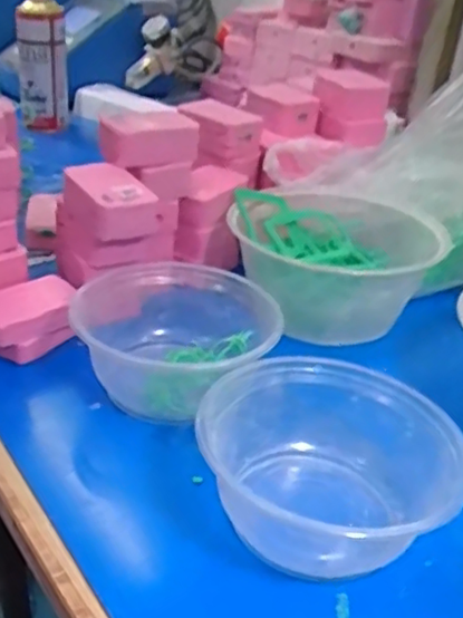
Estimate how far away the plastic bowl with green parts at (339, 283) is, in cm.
57.4
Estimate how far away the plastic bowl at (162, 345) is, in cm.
47.8
